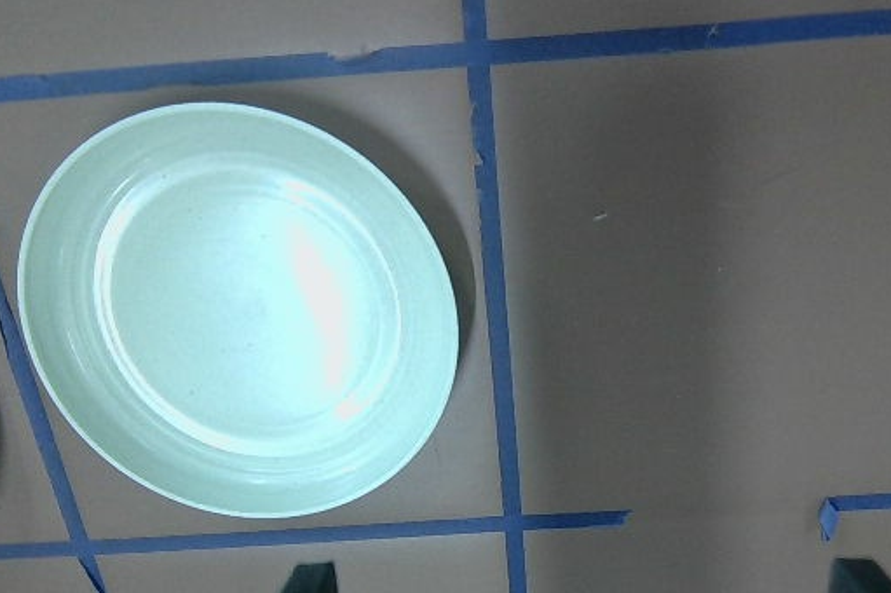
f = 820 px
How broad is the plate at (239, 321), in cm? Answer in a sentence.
The breadth of the plate at (239, 321) is about 19.6 centimetres.
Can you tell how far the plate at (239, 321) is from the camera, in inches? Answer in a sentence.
The camera sees the plate at (239, 321) at a depth of 15.2 inches.
